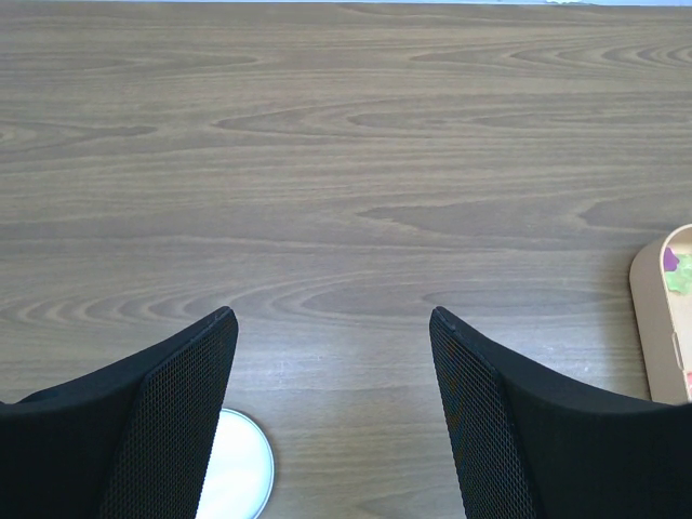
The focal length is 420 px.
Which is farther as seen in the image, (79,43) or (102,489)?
(79,43)

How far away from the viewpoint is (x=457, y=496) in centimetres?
29.5

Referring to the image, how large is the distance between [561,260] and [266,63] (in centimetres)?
32.1

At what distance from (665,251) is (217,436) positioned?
14.87 inches

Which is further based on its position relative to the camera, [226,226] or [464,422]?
[226,226]

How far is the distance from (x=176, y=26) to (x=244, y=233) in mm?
234

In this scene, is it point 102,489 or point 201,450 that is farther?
point 201,450

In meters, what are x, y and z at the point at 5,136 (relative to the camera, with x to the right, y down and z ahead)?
(-0.305, -0.114, 0.373)

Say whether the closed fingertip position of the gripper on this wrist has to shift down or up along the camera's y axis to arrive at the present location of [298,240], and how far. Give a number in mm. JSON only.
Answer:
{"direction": "up", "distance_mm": 39}

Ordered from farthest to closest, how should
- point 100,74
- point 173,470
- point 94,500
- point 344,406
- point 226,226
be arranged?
point 100,74, point 226,226, point 344,406, point 173,470, point 94,500

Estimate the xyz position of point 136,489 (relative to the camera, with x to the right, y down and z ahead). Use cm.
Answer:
(-4.2, 4.4, 8.2)

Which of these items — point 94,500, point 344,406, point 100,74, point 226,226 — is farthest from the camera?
point 100,74

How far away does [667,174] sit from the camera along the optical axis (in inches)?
14.72

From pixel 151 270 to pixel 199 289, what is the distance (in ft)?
0.140

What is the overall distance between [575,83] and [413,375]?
318 millimetres

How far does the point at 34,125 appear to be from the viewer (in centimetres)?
37.7

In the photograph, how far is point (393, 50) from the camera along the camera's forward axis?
1.341 ft

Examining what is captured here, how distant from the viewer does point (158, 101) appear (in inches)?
15.23

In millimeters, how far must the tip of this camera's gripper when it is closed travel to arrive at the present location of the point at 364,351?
181

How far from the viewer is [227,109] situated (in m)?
0.385

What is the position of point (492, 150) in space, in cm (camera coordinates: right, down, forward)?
(12.8, -10.2, 37.7)

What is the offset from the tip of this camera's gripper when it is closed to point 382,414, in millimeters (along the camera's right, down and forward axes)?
(31, 91, 161)

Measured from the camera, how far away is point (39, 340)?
321 mm

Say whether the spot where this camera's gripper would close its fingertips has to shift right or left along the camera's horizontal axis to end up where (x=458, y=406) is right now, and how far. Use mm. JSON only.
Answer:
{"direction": "right", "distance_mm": 36}

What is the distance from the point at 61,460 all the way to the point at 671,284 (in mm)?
407

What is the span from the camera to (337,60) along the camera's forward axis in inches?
15.90

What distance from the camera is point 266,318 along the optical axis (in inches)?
12.97
